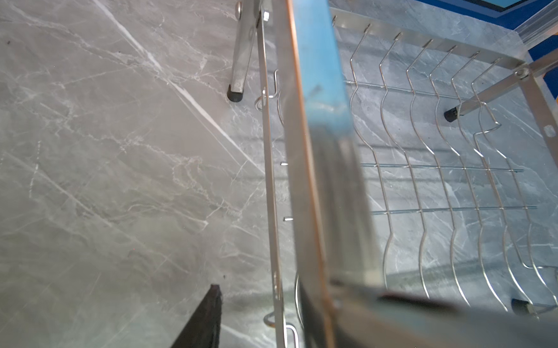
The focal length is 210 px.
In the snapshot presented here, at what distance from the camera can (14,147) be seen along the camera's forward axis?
0.142m

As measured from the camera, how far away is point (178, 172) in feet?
0.576

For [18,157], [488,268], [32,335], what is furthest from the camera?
[488,268]

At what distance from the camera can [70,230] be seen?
0.139 metres

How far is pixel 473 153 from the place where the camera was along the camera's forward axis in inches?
12.53

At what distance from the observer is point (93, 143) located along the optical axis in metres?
0.160

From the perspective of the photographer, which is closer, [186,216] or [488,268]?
[186,216]

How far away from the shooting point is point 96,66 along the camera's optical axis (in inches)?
7.03

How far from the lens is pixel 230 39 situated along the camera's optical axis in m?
0.237

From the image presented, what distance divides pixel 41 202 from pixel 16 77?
10.0 centimetres

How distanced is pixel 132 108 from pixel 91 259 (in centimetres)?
11.5

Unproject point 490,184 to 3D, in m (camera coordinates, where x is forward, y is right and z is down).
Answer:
(0.309, 0.285, 0.013)

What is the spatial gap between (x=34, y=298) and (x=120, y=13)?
23.5cm

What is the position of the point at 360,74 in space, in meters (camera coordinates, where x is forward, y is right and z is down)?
(0.291, 0.107, -0.123)

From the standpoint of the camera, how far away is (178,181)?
173mm

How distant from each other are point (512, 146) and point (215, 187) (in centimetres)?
45.4
